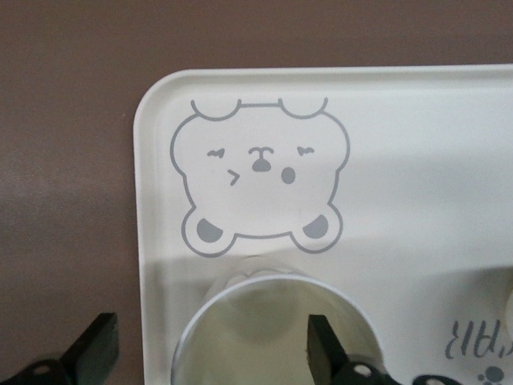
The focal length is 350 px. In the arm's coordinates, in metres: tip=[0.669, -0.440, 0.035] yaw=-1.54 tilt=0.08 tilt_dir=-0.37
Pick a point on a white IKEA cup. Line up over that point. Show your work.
White IKEA cup: at (240, 363)
Going straight down, the gripper lands at: (214, 317)
Gap right in the picture ~ 0.013 m
Gap up in the picture ~ -0.024 m
Picture right, in the arm's axes = (cos(yaw), sin(yaw)) = (cos(-1.54), sin(-1.54)) = (0.031, -1.000)
Picture up, in the arm's axes = (-sin(yaw), cos(yaw)) = (1.000, 0.031)
Move = gap right * picture right + gap up * picture up = 0.013 * (0.031, -1.000) + (-0.024) * (1.000, 0.031) = (-0.024, -0.014) m
Target = tip + move = (0.669, -0.440) + (-0.024, -0.014) = (0.645, -0.454) m
Distance to move = sqrt((-0.024)**2 + (-0.014)**2) = 0.028 m
Lined up to begin with (within 0.02 m)? 0.028 >= 0.02, so no
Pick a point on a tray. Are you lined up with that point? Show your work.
Tray: at (368, 178)
Going straight down, the gripper lands at: (214, 317)
Gap right in the picture ~ 0.092 m
Gap up in the picture ~ 0.075 m
Picture right, in the arm's axes = (cos(yaw), sin(yaw)) = (cos(-1.54), sin(-1.54)) = (0.031, -1.000)
Picture up, in the arm's axes = (-sin(yaw), cos(yaw)) = (1.000, 0.031)
Move = gap right * picture right + gap up * picture up = 0.092 * (0.031, -1.000) + 0.075 * (1.000, 0.031) = (0.078, -0.090) m
Target = tip + move = (0.669, -0.440) + (0.078, -0.090) = (0.747, -0.530) m
Distance to move = sqrt(0.078**2 + (-0.090)**2) = 0.119 m
Lined up (within 0.02 m)? 0.119 >= 0.02, so no
